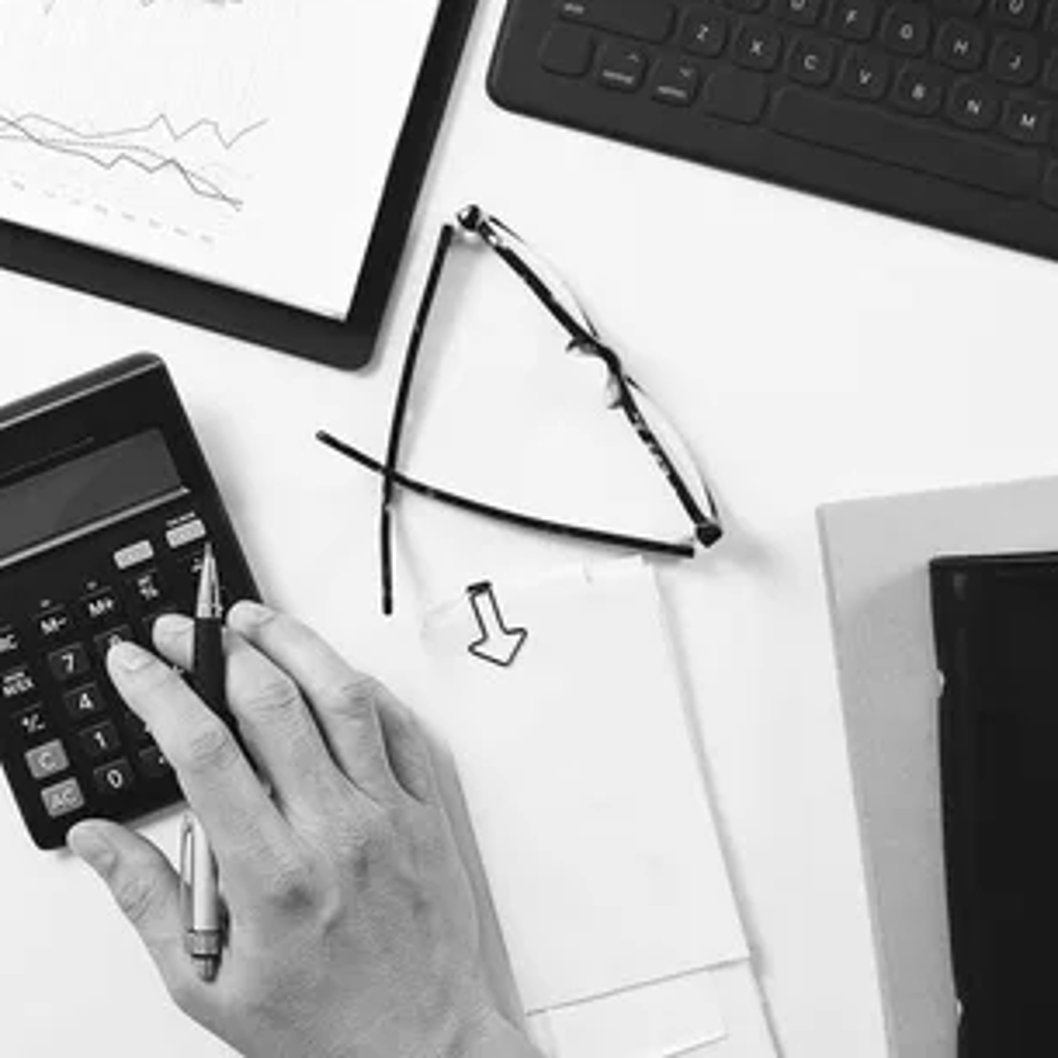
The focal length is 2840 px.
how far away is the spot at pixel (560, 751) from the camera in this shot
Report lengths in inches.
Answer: 36.4 in
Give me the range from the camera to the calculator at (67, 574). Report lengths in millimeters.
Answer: 918 mm
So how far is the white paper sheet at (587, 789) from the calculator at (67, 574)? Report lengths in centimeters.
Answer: 18.3 cm
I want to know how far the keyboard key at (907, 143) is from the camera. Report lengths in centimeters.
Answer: 91.8 cm
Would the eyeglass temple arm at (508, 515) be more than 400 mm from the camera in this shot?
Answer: yes
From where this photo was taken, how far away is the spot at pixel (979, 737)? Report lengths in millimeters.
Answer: 906 mm
